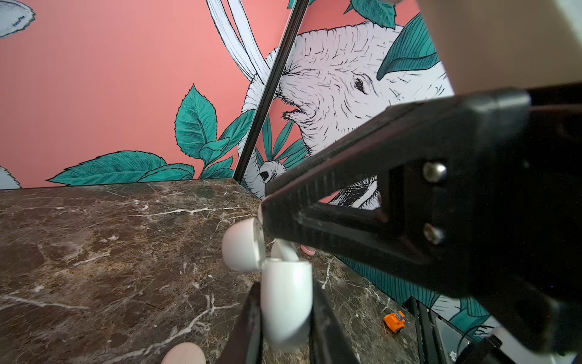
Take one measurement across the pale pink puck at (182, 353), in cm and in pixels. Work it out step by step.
Physical span ≈ 4.0 cm
Endpoints: (167, 353), (203, 353)
Span in pixels = 203 − 167 = 36 px
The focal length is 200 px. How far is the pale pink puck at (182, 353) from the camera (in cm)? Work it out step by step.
Distance from the camera = focal length × physical span ÷ span in pixels = 200 × 4.0 ÷ 36 = 22.2 cm
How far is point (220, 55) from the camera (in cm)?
60.5
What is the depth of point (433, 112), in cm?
6.4
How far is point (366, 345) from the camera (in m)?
0.38
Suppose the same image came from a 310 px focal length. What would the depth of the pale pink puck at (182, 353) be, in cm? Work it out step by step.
Distance from the camera = focal length × physical span ÷ span in pixels = 310 × 4.0 ÷ 36 = 34.4 cm
